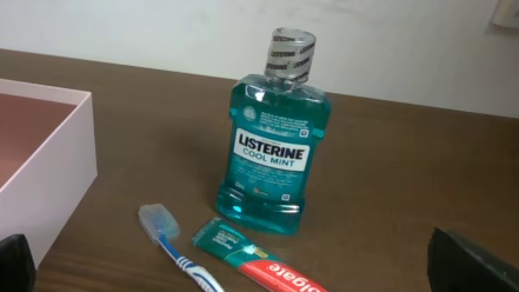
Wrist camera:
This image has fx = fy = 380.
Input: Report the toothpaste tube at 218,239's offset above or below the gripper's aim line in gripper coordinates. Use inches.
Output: The gripper's vertical error to the toothpaste tube at 218,239, expressed in its own frame, is 5.9 inches down.
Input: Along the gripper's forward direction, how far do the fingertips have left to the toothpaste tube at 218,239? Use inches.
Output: About 6.7 inches.
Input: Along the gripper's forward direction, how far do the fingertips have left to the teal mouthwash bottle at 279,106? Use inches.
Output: About 7.2 inches.
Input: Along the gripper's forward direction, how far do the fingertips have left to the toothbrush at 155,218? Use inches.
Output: About 7.5 inches.
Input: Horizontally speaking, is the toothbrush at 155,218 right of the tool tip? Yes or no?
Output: no
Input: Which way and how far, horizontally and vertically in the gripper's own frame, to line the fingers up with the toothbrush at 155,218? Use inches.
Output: In the tool frame, pointing the fingers straight at the toothbrush at 155,218 calls for a shift of 2.1 inches to the left and 5.7 inches down.
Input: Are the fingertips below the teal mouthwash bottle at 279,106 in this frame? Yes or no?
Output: Yes.
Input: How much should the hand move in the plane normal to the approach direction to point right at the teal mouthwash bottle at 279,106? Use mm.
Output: The alignment correction needed for the teal mouthwash bottle at 279,106 in the gripper's own frame is 44 millimeters to the right and 38 millimeters down.
